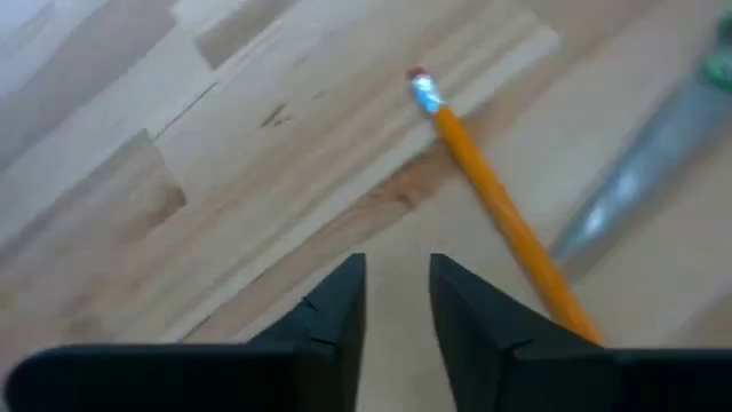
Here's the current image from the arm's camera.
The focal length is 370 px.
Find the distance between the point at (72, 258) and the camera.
It's about 0.158 m away.
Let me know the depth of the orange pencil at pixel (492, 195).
Maybe 0.124 m.
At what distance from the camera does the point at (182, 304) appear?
The camera is 0.144 m from the point at (182, 304).
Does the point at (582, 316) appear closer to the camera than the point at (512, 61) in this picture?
yes
